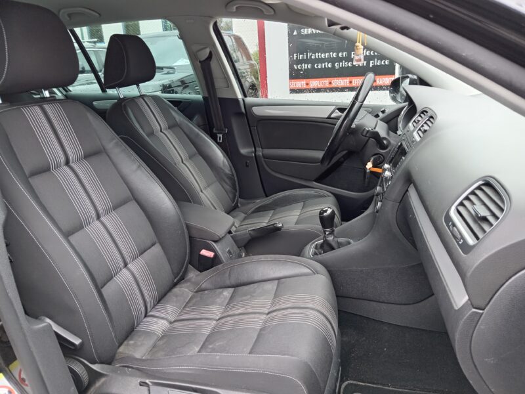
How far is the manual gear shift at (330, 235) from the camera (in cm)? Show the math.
Endpoints: (327, 207), (327, 252)
Real size ≈ 14.9 cm
Size in the image = 252 − 207 = 45 px
Focal length ≈ 380 px
Depth = focal length × real size / size in the image = 380 × 14.9 / 45 = 125.8 cm
